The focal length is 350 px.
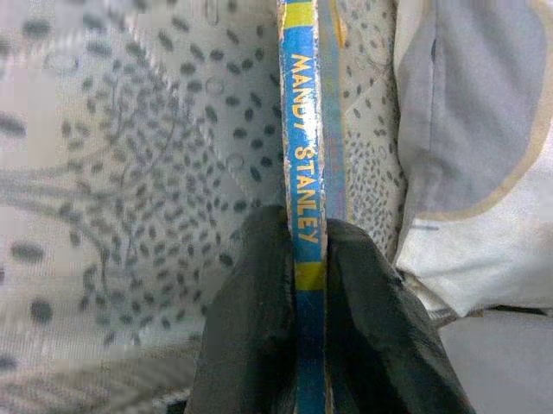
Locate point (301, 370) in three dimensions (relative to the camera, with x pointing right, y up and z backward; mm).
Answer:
(5, -36, -76)

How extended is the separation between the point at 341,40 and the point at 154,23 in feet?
0.462

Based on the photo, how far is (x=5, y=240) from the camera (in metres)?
0.106

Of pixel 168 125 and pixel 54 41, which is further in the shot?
pixel 168 125

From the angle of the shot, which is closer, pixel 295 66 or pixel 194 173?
pixel 295 66

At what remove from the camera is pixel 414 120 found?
0.285m

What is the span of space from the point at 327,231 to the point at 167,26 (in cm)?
12.4

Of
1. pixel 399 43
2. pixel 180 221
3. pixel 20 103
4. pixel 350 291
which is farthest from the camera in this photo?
pixel 399 43

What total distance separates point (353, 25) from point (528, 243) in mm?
194

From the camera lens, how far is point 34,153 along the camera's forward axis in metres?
0.113

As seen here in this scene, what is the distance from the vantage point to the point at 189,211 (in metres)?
0.147

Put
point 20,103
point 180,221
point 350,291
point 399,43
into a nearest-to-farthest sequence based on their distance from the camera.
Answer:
point 350,291
point 20,103
point 180,221
point 399,43

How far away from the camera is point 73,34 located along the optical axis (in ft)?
0.410

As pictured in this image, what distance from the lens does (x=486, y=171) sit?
0.242 m

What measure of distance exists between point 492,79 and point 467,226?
0.103 metres

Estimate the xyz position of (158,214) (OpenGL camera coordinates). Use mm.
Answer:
(-48, -3, -138)

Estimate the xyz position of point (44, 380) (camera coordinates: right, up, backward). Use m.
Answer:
(-0.074, -0.055, -0.110)

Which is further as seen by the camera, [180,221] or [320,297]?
[180,221]

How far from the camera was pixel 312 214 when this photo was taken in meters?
0.075

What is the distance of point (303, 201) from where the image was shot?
0.247 ft

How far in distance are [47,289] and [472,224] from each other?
0.249m

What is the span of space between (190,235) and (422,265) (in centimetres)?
18.8

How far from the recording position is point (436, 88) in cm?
27.1
